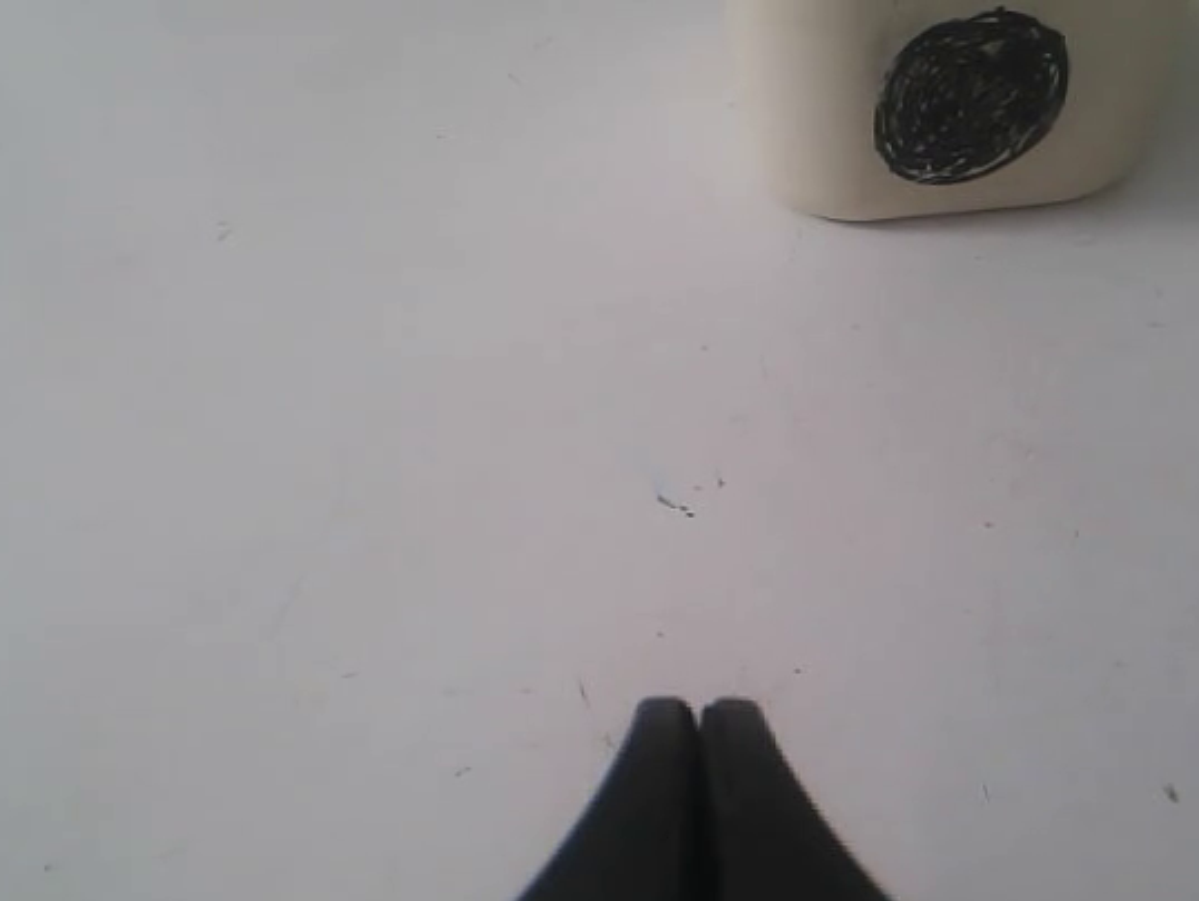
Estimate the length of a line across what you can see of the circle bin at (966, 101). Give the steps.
Actual size ≈ 14.4 cm
Opposite edges: (749, 110), (1153, 110)
Size in the image = 1153 − 749 = 404 px
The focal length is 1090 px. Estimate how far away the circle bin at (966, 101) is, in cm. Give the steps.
Depth = focal length × actual size ÷ size in the image = 1090 × 14.4 ÷ 404 = 38.9 cm
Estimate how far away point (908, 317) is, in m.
0.381
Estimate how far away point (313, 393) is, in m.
0.368
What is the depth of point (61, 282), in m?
0.426
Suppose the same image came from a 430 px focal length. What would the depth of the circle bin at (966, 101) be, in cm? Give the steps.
Depth = focal length × actual size ÷ size in the image = 430 × 14.4 ÷ 404 = 15.3 cm
